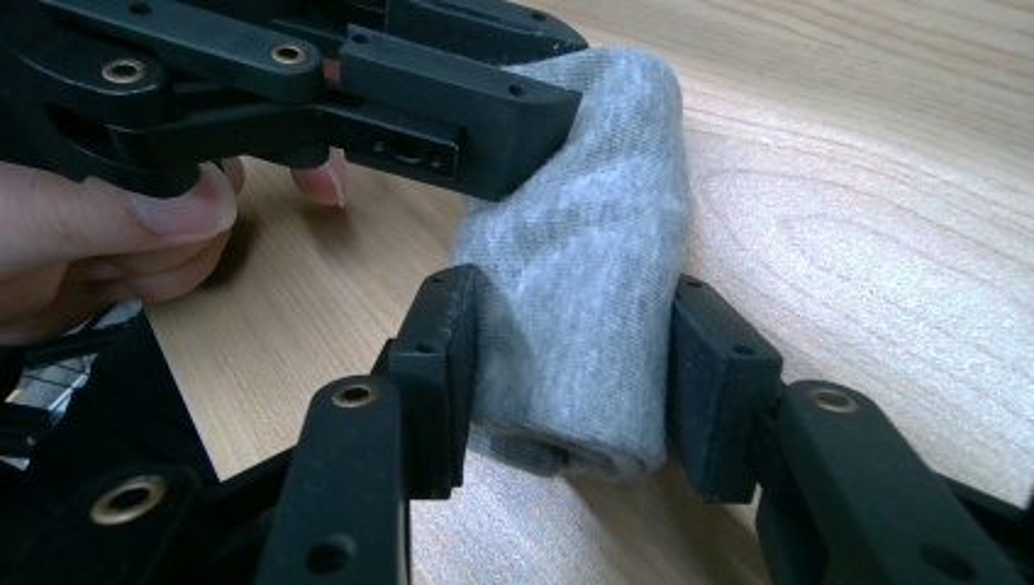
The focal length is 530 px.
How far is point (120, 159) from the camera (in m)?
0.090
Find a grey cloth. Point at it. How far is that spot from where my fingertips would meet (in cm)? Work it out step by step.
Where the fingertips would meet: pixel (558, 323), depth ≈ 11.2 cm
Grey cloth: pixel (576, 247), depth ≈ 8.3 cm
Ahead = object depth - fingertip depth = 8.3 - 11.2 = -2.9 cm
Right of the fingertips ≈ 0.1 cm
Down from the fingertips ≈ -1.4 cm
Straight-line distance = √(ahead² + right² + down²) = √((-2.9)² + 0.1² + (-1.4)²) = 3.2 cm
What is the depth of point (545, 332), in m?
0.080
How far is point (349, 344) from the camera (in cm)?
14.3
